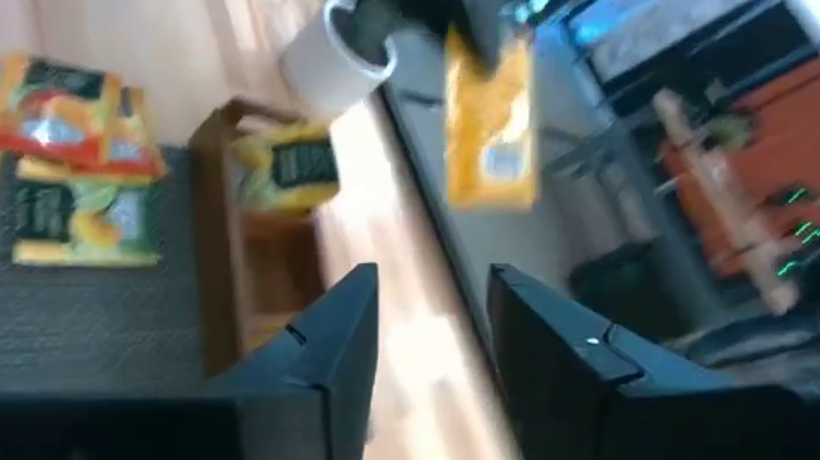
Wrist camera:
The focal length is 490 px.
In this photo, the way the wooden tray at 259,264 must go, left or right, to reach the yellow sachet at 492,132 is right.
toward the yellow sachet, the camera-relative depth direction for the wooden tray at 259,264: closer
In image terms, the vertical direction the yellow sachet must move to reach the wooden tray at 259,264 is down.
